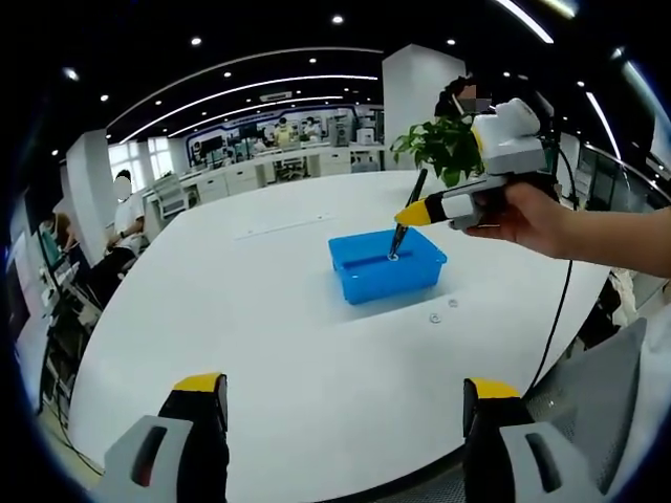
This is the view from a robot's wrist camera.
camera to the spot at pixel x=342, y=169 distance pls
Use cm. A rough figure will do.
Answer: 242 centimetres
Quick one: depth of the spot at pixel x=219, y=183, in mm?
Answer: 2026 millimetres
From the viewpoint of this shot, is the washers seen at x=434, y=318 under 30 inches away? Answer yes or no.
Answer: yes
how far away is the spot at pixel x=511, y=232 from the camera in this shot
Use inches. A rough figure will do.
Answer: 8 inches
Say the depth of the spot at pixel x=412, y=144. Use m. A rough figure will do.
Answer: 0.63 metres
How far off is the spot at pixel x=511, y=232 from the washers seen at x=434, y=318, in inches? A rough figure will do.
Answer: 6 inches
